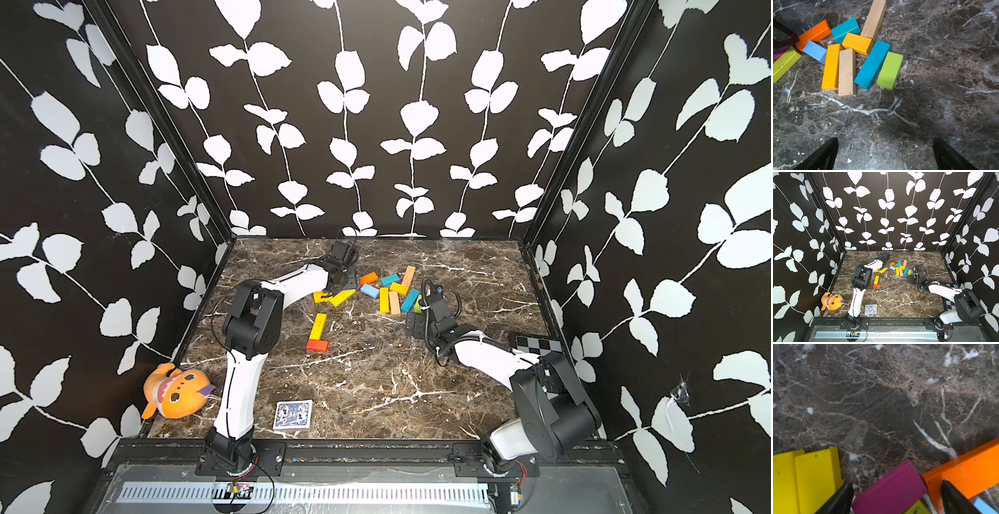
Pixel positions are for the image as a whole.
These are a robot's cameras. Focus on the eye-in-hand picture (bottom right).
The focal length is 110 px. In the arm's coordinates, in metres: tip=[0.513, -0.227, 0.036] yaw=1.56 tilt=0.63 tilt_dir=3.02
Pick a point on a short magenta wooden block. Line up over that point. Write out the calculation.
Short magenta wooden block: pixel (888, 493)
Going straight down, the gripper lands at: (895, 485)
Error right in the image ≈ -0.006 m
Error up in the image ≈ -0.006 m
Image right, in the arm's axes = (cos(yaw), sin(yaw)) = (cos(1.56), sin(1.56)) = (0.011, 1.000)
Image up, in the arm's axes = (-sin(yaw), cos(yaw)) = (-1.000, 0.011)
Move = error right × image right + error up × image up = -0.006 × (0.011, 1.000) + (-0.006) × (-1.000, 0.011) = (0.006, -0.006) m
Target = tip + move = (0.513, -0.227) + (0.006, -0.006) = (0.519, -0.233) m
Distance to move = √(0.006² + (-0.006)²) = 0.008 m
Lined up to begin with (within 0.02 m)? 0.008 < 0.02, so yes
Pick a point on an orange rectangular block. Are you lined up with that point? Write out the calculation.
Orange rectangular block: pixel (975, 469)
Going straight down, the gripper lands at: (895, 485)
Error right in the image ≈ 0.071 m
Error up in the image ≈ 0.012 m
Image right, in the arm's axes = (cos(yaw), sin(yaw)) = (cos(1.56), sin(1.56)) = (0.011, 1.000)
Image up, in the arm's axes = (-sin(yaw), cos(yaw)) = (-1.000, 0.011)
Move = error right × image right + error up × image up = 0.071 × (0.011, 1.000) + 0.012 × (-1.000, 0.011) = (-0.011, 0.071) m
Target = tip + move = (0.513, -0.227) + (-0.011, 0.071) = (0.502, -0.156) m
Distance to move = √((-0.011)² + 0.071²) = 0.072 m
Lined up (within 0.02 m)? 0.072 ≥ 0.02, so no
